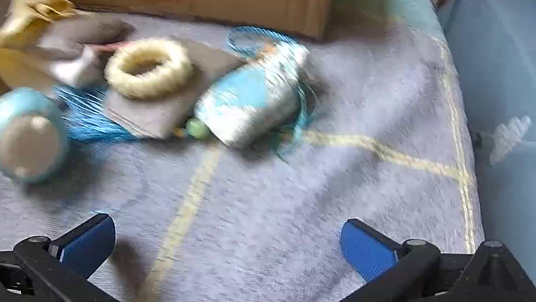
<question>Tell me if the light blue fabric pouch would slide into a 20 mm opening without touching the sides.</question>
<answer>no</answer>
